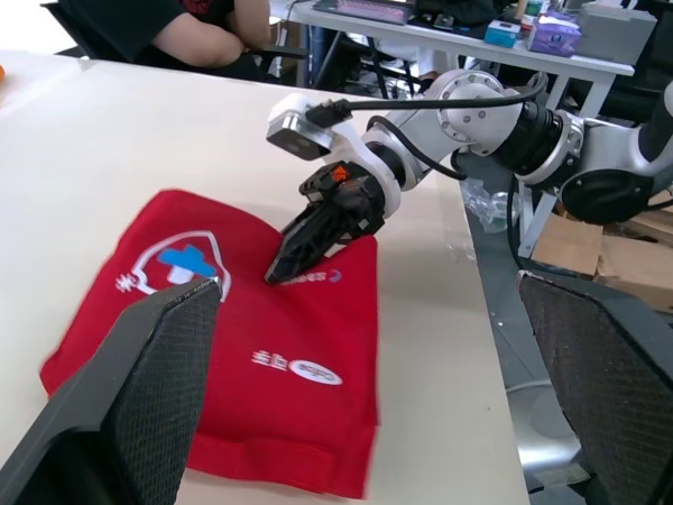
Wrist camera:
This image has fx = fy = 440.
proximity winner the spot at <196, 285> vs the pouch at <264, 322>:
spot at <196, 285>
proximity winner the spot at <171, 411> vs the spot at <293, 315>:
spot at <171, 411>
proximity winner the spot at <490, 452> vs the spot at <438, 273>:
spot at <490, 452>
proximity winner the spot at <414, 166> vs the spot at <407, 24>:
spot at <414, 166>
d(the pouch at <264, 322>, the spot at <171, 411>) (centimeters):
21.6
the spot at <196, 285> to the spot at <490, 452> straight line (centimeters):
24.4
